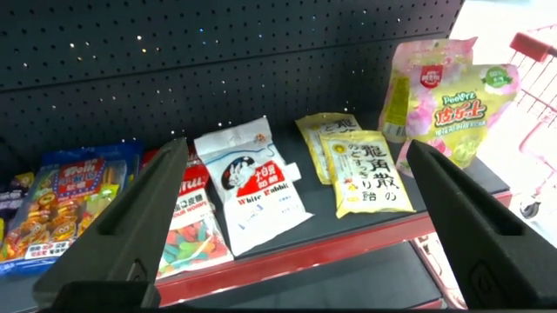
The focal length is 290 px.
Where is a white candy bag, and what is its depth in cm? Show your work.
Pixel: (252, 182)
Opposite edges: (219, 196), (296, 169)
Size in the image = √((296 − 219)² + (196 − 169)²) = 82 px
Real size ≈ 14.5 cm
Depth = focal length × real size / size in the image = 290 × 14.5 / 82 = 51.3 cm
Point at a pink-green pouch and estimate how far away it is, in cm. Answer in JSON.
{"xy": [444, 96], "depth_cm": 45.4}
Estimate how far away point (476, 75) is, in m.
0.449
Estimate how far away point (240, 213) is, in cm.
45.3
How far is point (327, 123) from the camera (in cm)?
62.7
